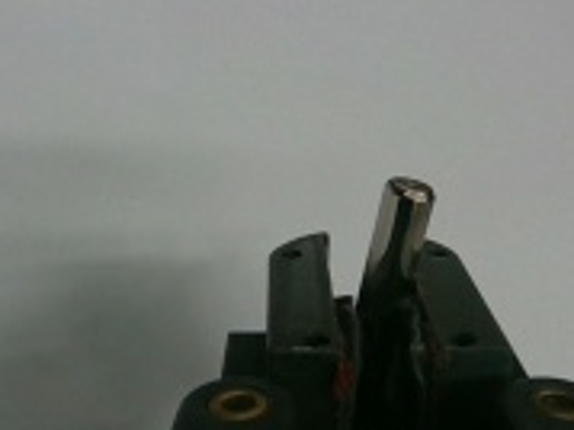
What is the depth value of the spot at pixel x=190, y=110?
15.3 cm.
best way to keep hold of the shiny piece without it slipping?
grip it firmly around its sides
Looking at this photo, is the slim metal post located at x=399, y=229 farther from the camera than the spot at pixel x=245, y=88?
No.
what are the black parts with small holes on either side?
the gripper's fingers
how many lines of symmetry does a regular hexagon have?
A regular hexagon has six lines of symmetry.
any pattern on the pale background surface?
No, it's plain grey with just a soft shadow on the left.
